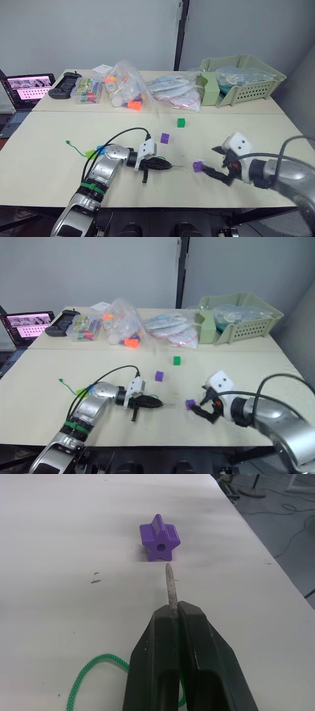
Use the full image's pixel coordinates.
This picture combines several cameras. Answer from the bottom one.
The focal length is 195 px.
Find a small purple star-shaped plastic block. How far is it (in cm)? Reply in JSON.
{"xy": [159, 538], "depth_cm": 16.0}
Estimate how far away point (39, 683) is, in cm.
9.4
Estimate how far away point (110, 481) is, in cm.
33.0
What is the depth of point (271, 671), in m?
0.107
